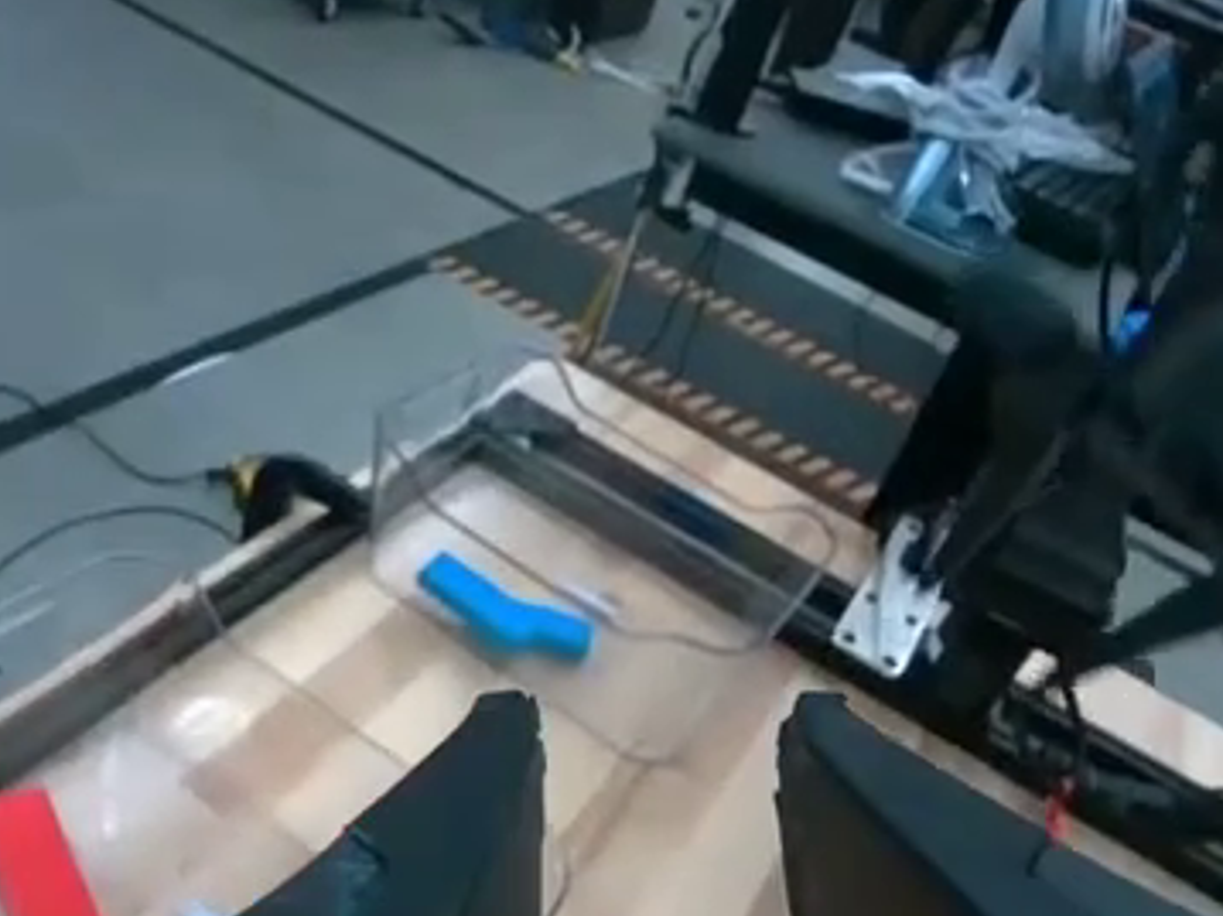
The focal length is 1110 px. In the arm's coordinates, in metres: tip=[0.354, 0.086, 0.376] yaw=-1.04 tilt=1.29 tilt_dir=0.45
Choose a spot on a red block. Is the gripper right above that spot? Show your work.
Red block: at (42, 883)
Spot straight below the gripper: below the image
Gap right in the image ≈ -0.132 m
Gap up in the image ≈ 0.206 m
Image right, in the arm's axes = (cos(yaw), sin(yaw)) = (cos(-1.04), sin(-1.04)) = (0.506, -0.862)
Image up, in the arm's axes = (-sin(yaw), cos(yaw)) = (0.862, 0.506)
Move = gap right × image right + gap up × image up = -0.132 × (0.506, -0.862) + 0.206 × (0.862, 0.506) = (0.111, 0.218) m
Target = tip + move = (0.354, 0.086) + (0.111, 0.218) = (0.465, 0.304) m
Length of the move = √(0.111² + 0.218²) = 0.245 m
Lined up (within 0.02 m)? 0.245 ≥ 0.02, so no
